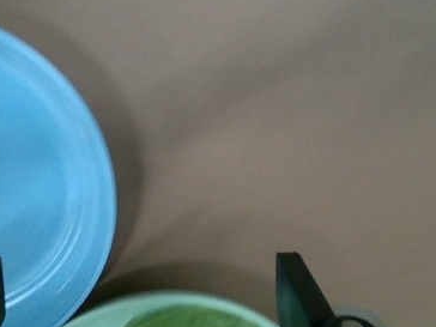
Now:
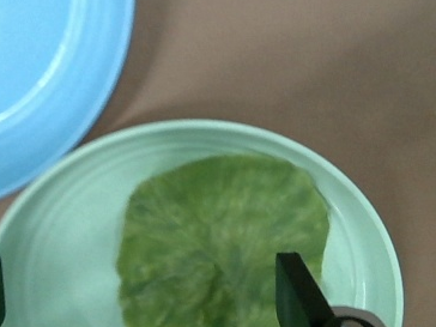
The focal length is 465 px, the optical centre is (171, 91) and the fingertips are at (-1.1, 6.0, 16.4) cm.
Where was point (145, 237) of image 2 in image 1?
out of view
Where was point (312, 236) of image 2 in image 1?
out of view
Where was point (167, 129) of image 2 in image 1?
[142, 303]
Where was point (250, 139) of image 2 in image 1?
[207, 303]
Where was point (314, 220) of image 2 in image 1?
out of view
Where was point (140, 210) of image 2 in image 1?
out of view
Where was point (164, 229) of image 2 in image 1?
out of view
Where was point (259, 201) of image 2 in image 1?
out of view
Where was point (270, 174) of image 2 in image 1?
[223, 319]
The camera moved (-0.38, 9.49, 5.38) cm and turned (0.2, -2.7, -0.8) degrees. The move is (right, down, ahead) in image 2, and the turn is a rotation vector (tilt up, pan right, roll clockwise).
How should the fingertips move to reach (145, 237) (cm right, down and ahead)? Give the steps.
Same point in image 1: out of view, so can't triangulate
Depth by eye ≈ 21.1 cm
Right of the camera = (x - centre x) × depth / focal length = (145 - 171) × 21.1 / 465 = -1.2 cm
Down from the camera = (y - centre y) × depth / focal length = (237 - 91) × 21.1 / 465 = 6.6 cm
Offset = (right, down, depth) - fingertips = (-1.2, 6.6, 21.1) - (-1.1, 6.0, 16.4) = (-0.1, 0.6, 4.7) cm
If I closed now, would that point be between the fingertips? no
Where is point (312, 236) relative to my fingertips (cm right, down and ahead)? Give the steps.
Same point in image 1: out of view, so can't triangulate
Depth by eye ≈ 21.2 cm
Right of the camera = (x - centre x) × depth / focal length = (312 - 171) × 21.2 / 465 = 6.4 cm
Down from the camera = (y - centre y) × depth / focal length = (236 - 91) × 21.2 / 465 = 6.6 cm
Offset = (right, down, depth) - fingertips = (6.4, 6.6, 21.2) - (-1.1, 6.0, 16.4) = (7.5, 0.6, 4.8) cm
If I closed now, would that point be between the fingertips? no
